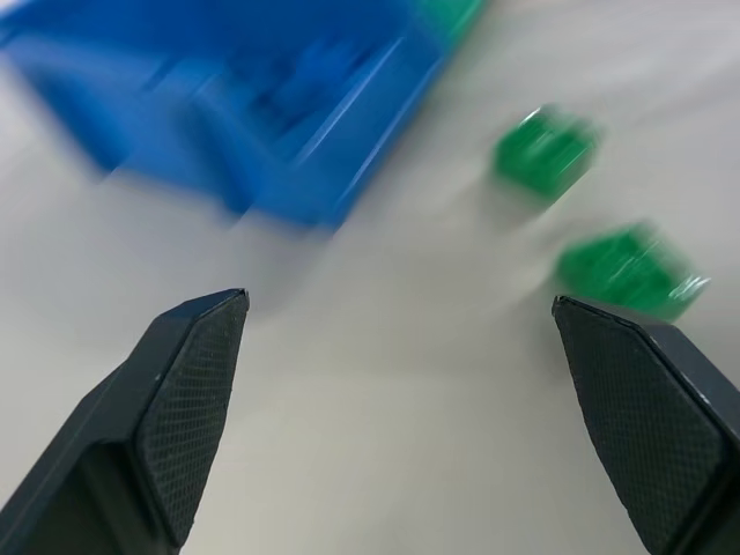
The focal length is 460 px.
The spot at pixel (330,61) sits 0.246m from the camera.
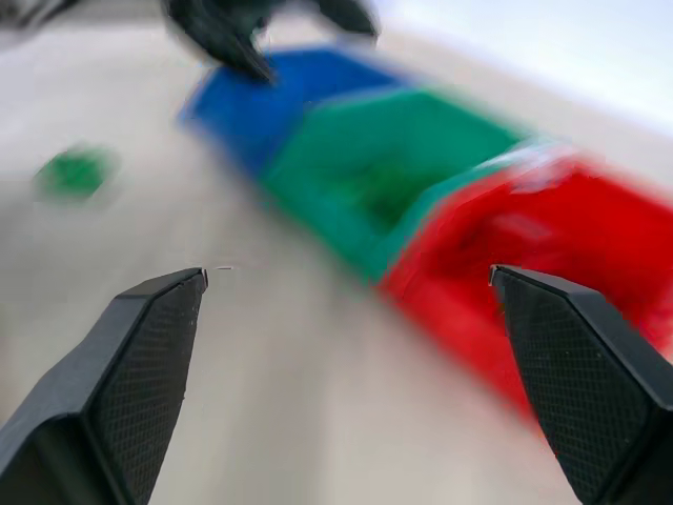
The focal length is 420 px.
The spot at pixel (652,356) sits 0.062m from the camera.
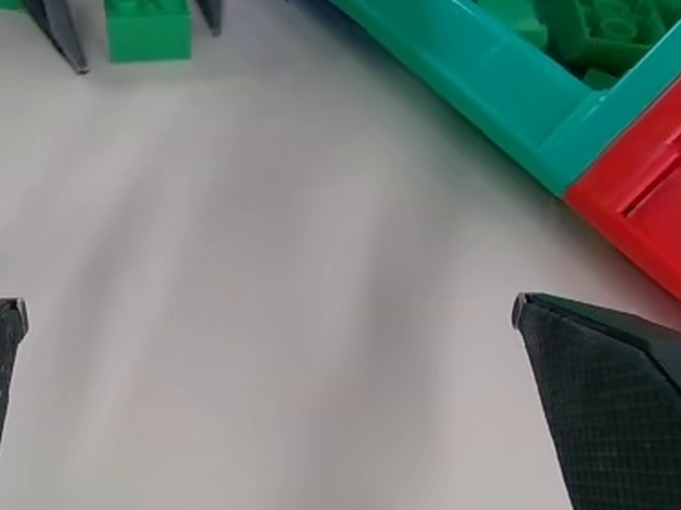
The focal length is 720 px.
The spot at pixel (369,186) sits 0.246m from the camera.
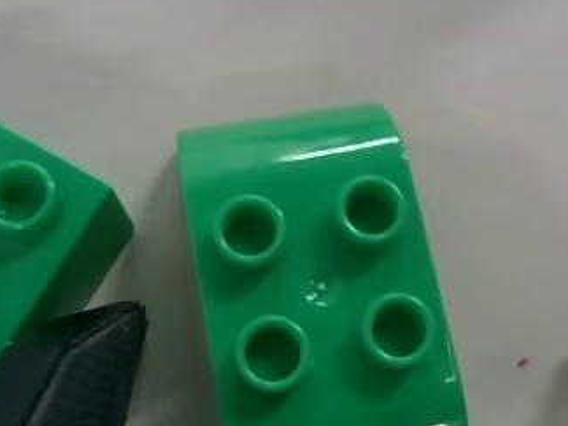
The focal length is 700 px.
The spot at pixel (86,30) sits 0.123m from the camera.
